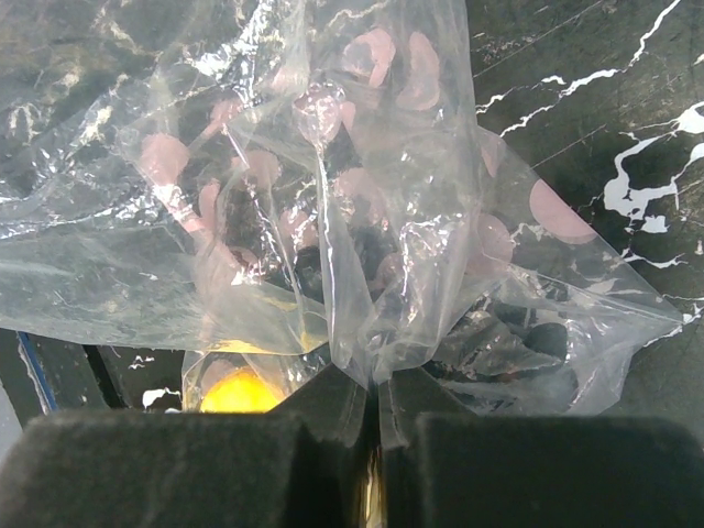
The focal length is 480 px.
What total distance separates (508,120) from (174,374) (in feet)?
0.787

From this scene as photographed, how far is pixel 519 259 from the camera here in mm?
169

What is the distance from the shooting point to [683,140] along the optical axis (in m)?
0.147

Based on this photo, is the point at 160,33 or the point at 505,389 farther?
the point at 160,33

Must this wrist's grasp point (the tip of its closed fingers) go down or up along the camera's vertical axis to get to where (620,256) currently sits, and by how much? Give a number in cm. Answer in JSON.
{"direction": "up", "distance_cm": 2.3}

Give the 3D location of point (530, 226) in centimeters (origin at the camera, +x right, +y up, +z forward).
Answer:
(6.5, 1.4, 17.0)

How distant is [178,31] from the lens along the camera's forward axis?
218 mm

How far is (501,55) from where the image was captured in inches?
6.70

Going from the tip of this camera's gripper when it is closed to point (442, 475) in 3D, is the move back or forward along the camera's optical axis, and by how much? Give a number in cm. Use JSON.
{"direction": "back", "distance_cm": 11.8}

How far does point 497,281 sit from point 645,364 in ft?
0.205

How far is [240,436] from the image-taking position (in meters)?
0.033

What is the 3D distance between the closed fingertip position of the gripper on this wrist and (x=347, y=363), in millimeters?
45

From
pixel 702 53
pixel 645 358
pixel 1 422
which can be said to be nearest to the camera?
pixel 702 53

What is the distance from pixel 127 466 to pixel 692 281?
178 mm

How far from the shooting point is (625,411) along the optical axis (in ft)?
0.561

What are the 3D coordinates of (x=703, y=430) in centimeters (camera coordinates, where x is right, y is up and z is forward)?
(12.4, -5.9, 15.9)

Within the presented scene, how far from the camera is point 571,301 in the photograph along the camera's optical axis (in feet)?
0.540

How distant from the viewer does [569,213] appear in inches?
6.58

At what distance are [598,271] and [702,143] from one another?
2.02 inches

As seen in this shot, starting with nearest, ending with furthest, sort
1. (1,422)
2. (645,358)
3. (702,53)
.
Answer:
(702,53) < (645,358) < (1,422)

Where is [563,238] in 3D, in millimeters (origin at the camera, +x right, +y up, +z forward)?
(76, 9, 167)

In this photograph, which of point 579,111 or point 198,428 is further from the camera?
point 579,111

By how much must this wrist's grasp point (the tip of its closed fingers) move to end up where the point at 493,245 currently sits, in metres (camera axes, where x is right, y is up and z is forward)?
(0.043, 0.027, 0.019)

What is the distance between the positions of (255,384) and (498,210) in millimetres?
122

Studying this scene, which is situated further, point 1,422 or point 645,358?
point 1,422

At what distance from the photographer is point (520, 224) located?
17.1 centimetres

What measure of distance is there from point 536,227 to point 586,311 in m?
0.035
